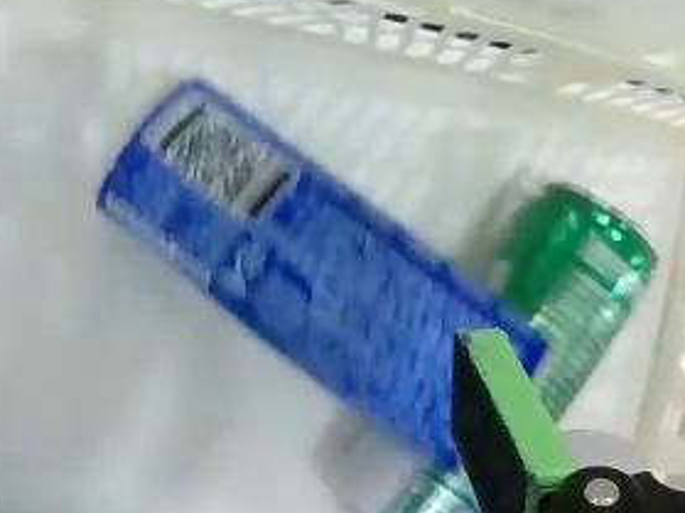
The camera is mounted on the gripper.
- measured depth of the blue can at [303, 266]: 26.0 cm.
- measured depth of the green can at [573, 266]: 29.5 cm.
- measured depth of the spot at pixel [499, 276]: 31.3 cm.
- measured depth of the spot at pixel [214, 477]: 30.7 cm.
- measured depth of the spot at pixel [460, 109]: 32.0 cm.
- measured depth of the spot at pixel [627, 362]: 36.0 cm.
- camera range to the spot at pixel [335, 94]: 30.4 cm.
